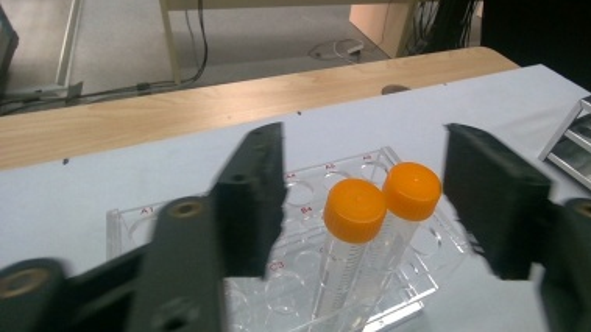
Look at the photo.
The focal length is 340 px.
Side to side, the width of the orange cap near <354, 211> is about 0.02 metres.
